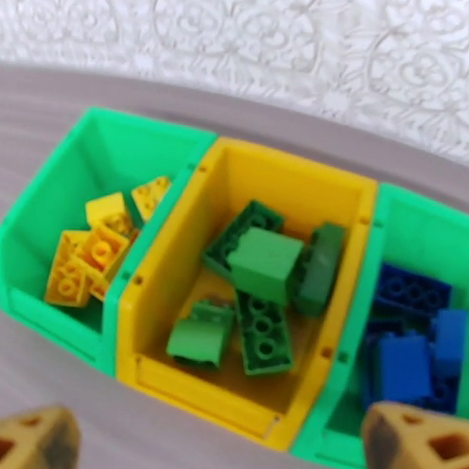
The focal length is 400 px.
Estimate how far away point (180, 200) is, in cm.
25.6
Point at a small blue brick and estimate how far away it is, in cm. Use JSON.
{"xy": [450, 322], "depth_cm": 21.0}
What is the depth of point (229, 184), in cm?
30.9
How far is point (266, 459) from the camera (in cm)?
24.0
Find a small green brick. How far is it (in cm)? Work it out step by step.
Pixel: (263, 260)
Edges: (253, 296), (271, 232)
Size in pixels = √((271 - 253)² + (296 - 232)²) = 66 px
True size ≈ 4.4 cm
Distance = focal length · true size / size in pixels = 400 · 4.4 / 66 = 26.7 cm
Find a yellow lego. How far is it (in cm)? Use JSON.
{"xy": [68, 281], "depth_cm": 29.4}
